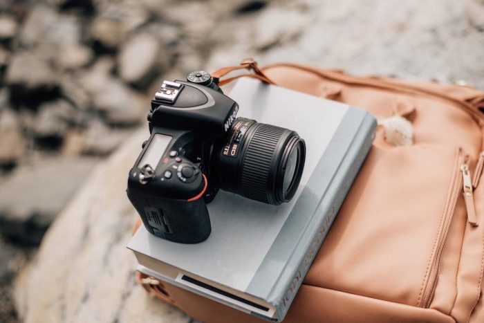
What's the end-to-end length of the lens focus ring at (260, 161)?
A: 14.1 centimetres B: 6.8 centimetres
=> B
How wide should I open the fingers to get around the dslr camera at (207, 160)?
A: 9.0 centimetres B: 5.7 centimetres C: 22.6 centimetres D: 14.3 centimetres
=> D
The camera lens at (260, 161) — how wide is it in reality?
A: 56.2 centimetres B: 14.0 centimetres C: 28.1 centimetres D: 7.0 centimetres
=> D
